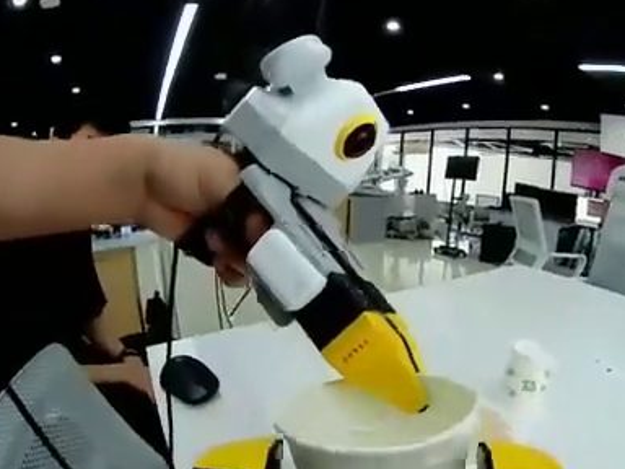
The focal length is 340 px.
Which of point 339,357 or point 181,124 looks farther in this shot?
point 181,124

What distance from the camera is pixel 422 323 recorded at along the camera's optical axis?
0.61 metres

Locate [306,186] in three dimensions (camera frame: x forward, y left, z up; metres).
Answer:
(0.184, 0.003, 0.026)

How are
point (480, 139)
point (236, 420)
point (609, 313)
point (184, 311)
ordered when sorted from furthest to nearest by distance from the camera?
point (480, 139)
point (184, 311)
point (609, 313)
point (236, 420)

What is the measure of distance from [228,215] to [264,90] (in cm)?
7.4

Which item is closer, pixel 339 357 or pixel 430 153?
pixel 339 357

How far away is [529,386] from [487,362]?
15.0 centimetres

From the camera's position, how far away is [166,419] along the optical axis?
0.34 meters

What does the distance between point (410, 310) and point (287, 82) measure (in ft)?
1.97

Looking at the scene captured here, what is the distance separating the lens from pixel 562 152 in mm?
4200

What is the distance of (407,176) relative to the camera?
5190 millimetres

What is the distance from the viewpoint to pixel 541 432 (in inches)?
10.93

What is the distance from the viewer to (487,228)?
13.125 feet

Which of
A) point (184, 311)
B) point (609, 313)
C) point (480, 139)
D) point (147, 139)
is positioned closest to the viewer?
point (147, 139)

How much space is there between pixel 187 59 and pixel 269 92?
4587 mm

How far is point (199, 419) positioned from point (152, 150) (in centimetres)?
30.8

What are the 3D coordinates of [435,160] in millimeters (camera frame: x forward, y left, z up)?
(5301, -1963, 1258)

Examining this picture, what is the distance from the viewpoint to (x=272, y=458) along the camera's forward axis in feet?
0.28

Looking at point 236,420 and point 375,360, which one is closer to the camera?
point 375,360

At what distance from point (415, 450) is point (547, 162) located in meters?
5.67

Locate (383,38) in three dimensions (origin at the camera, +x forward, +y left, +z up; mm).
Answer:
(3528, -713, 2345)

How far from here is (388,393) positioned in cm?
11.4

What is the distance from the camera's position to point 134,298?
1.67 m
